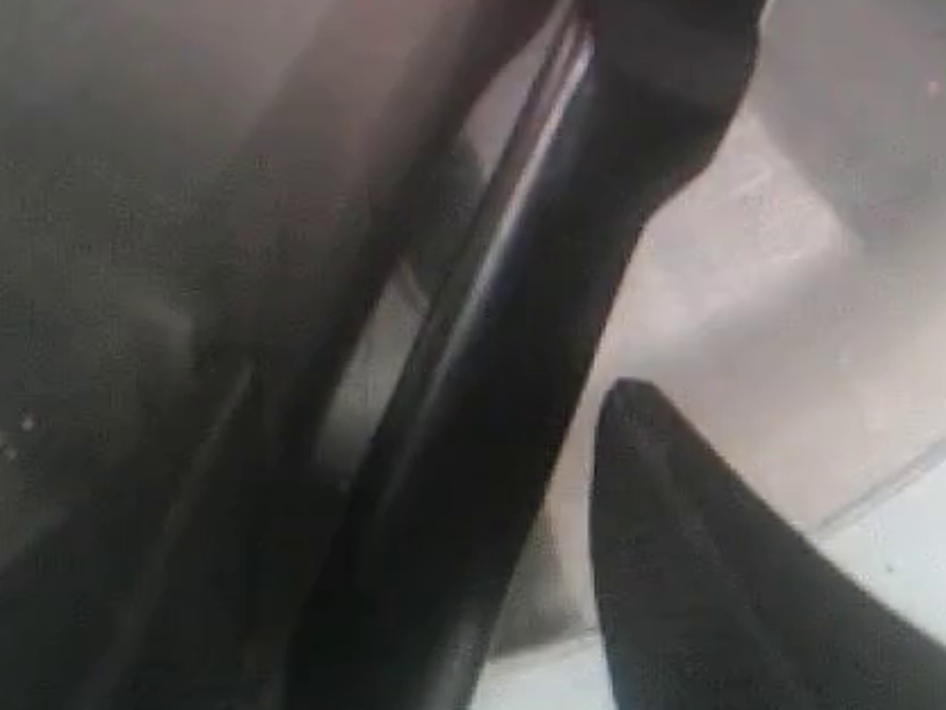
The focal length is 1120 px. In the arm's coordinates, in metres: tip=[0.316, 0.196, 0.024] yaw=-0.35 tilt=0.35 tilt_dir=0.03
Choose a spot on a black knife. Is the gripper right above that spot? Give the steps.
Black knife: pixel (636, 60)
Where the gripper would land: (465, 525)
Gap right in the picture ≈ 0.013 m
Gap up in the picture ≈ 0.051 m
Picture right, in the arm's axes = (cos(yaw), sin(yaw)) = (cos(-0.35), sin(-0.35)) = (0.939, -0.343)
Picture up, in the arm's axes = (-sin(yaw), cos(yaw)) = (0.343, 0.939)
Move = gap right × picture right + gap up × picture up = 0.013 × (0.939, -0.343) + 0.051 × (0.343, 0.939) = (0.030, 0.043) m
New position = tip + move = (0.316, 0.196) + (0.030, 0.043) = (0.346, 0.239) m
Distance to move = √(0.030² + 0.043²) = 0.052 m
Lined up (within 0.02 m)? 0.052 ≥ 0.02, so no
